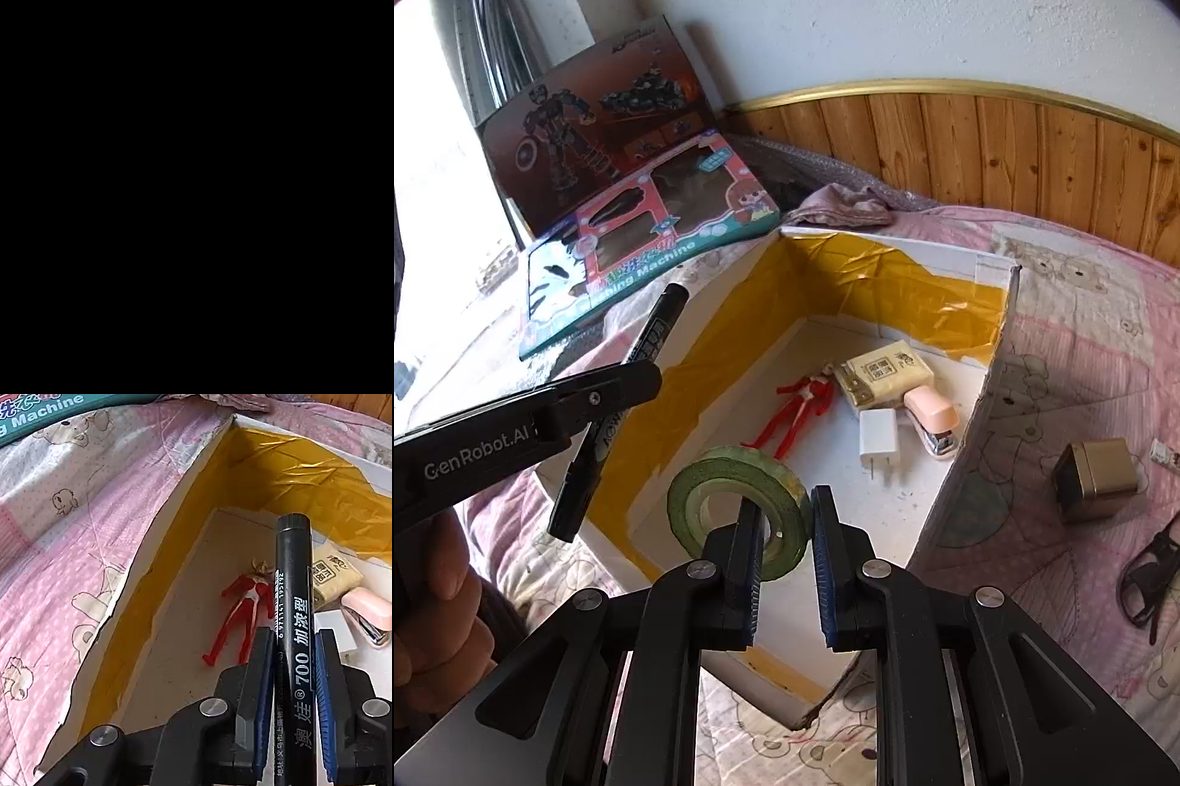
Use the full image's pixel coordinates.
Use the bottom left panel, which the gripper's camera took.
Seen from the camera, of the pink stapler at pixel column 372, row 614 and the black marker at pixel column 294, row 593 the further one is the pink stapler.
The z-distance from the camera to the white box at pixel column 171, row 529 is 259 mm.
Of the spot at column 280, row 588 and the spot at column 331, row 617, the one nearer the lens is the spot at column 280, row 588.
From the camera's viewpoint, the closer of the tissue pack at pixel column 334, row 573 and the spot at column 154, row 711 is the spot at column 154, row 711.
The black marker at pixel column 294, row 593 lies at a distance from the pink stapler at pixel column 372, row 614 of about 208 mm.
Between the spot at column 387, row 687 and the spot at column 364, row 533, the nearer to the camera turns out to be the spot at column 387, row 687.
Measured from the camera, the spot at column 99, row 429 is 398 mm away.
